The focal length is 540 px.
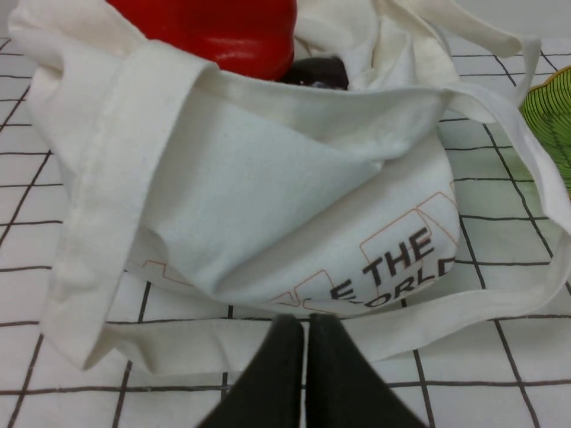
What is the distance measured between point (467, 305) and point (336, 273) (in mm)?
75

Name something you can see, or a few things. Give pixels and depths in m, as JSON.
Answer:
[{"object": "bag", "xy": [281, 195], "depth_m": 0.198}]

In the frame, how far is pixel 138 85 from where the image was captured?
174 millimetres

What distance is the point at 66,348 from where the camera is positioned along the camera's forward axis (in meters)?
0.20

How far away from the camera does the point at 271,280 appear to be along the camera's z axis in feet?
0.70

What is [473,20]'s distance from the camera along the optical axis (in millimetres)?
288

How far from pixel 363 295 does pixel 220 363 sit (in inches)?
2.99

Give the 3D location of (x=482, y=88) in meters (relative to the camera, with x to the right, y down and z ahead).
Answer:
(0.082, -0.052, 0.224)

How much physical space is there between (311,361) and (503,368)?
0.19m

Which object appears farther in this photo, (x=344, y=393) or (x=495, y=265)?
(x=495, y=265)

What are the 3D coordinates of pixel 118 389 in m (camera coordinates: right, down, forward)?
(-0.077, 0.081, 0.250)

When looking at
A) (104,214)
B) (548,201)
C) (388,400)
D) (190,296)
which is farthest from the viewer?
(190,296)

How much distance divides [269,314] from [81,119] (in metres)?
0.14

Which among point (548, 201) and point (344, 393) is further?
point (548, 201)

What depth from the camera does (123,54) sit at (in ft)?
0.67

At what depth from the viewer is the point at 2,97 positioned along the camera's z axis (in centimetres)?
44.8

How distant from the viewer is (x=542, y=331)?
27.4cm

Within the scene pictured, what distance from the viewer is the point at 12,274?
0.996ft
